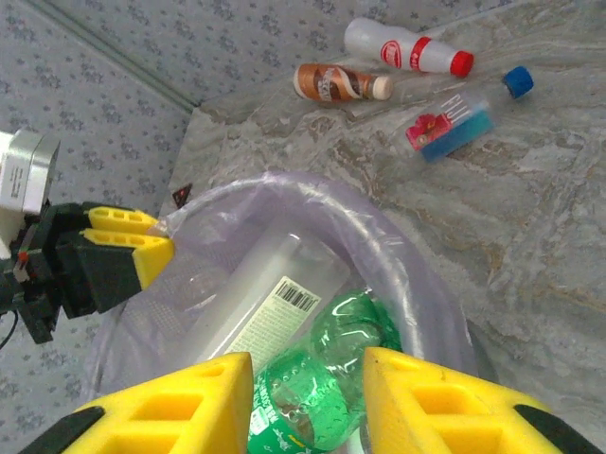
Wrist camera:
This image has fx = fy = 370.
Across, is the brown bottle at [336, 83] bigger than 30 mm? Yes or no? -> yes
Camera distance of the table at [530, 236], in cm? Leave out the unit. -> 38.8
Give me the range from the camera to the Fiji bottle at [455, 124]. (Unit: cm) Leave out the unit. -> 42.6
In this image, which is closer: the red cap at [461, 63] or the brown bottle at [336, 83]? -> red cap
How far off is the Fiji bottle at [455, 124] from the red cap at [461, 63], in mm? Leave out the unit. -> 111
